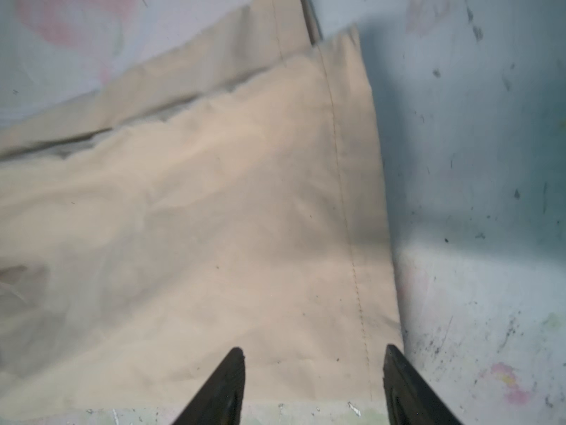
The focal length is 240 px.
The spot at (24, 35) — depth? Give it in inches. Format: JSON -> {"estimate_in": 11.4}
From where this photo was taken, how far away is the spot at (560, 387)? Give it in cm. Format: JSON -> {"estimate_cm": 12.6}
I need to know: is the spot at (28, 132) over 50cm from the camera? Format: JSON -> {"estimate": false}
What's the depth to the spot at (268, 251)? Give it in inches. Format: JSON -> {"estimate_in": 6.3}
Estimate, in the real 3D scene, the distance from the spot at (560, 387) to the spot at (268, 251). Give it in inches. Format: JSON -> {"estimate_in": 7.9}
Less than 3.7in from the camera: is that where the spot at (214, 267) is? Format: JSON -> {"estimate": false}
